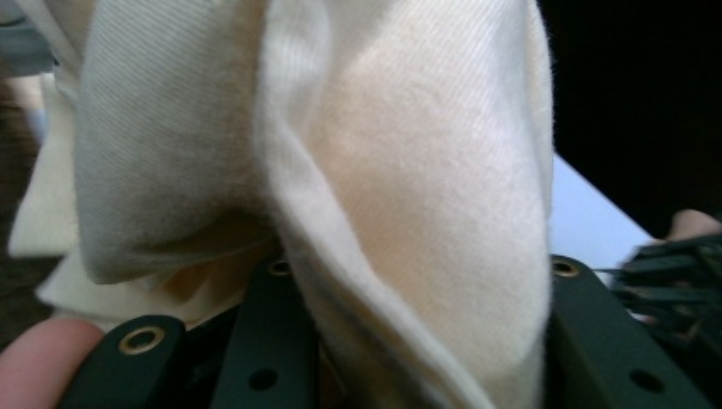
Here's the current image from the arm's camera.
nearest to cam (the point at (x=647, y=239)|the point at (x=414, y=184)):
point at (x=414, y=184)
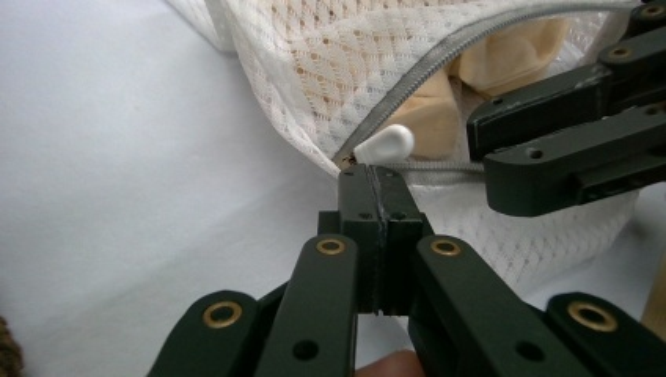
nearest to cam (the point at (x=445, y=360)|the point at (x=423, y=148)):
point at (x=445, y=360)
